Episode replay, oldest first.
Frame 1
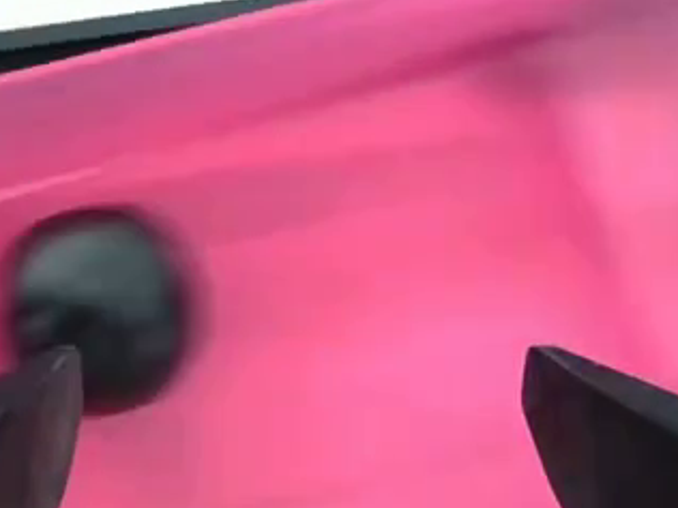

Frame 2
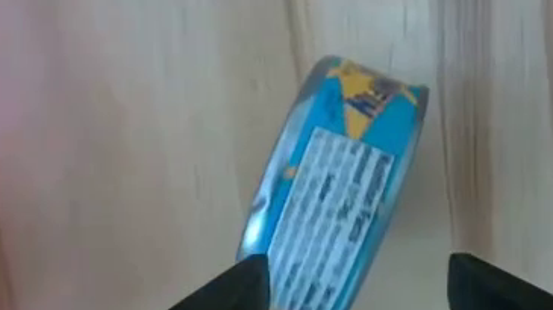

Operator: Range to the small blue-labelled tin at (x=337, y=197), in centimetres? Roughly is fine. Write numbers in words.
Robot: Twelve centimetres.
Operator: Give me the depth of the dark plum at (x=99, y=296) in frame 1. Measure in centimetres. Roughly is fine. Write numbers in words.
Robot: Sixteen centimetres.
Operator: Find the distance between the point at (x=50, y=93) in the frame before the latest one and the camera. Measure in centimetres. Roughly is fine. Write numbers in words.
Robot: Sixteen centimetres.
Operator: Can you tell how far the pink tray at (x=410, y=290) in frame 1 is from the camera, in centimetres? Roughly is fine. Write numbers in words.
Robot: Twenty-four centimetres.
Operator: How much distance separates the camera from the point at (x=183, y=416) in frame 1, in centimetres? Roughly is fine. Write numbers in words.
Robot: Twenty-one centimetres.
